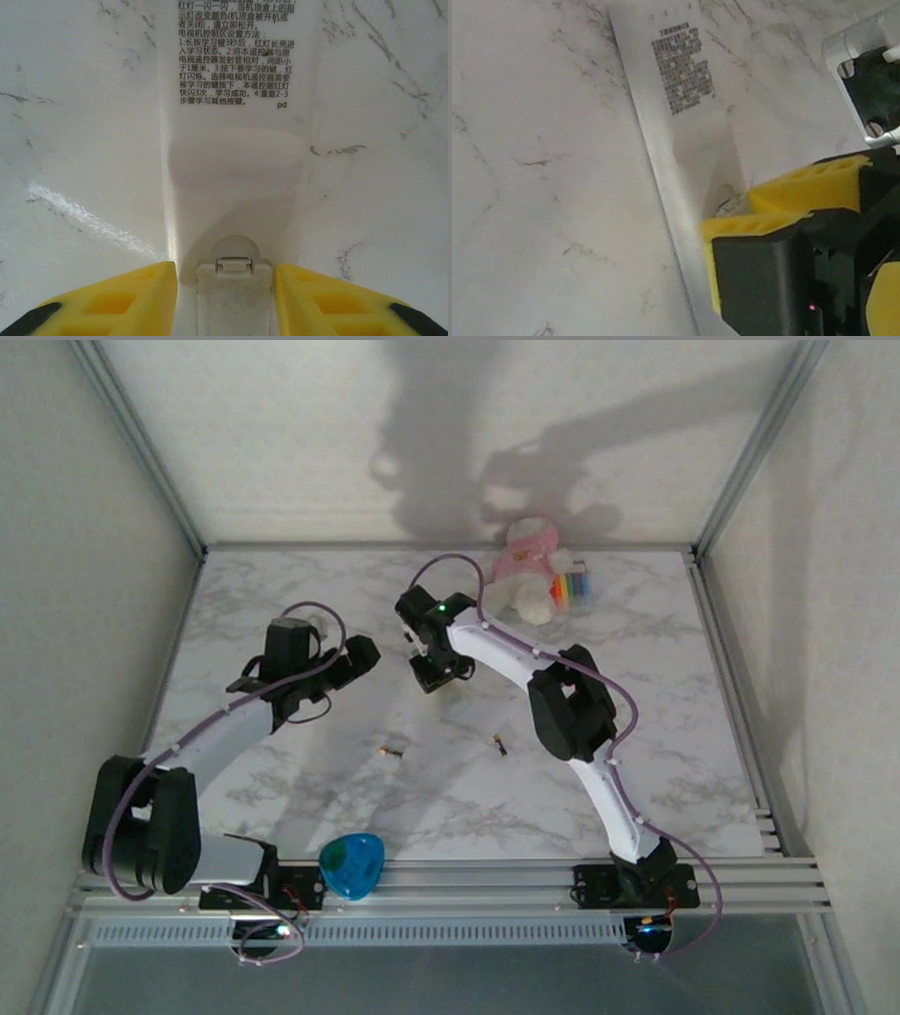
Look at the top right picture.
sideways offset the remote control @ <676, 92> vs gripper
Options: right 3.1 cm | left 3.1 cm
right 3.1 cm
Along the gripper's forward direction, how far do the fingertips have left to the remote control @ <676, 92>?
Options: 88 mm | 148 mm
148 mm
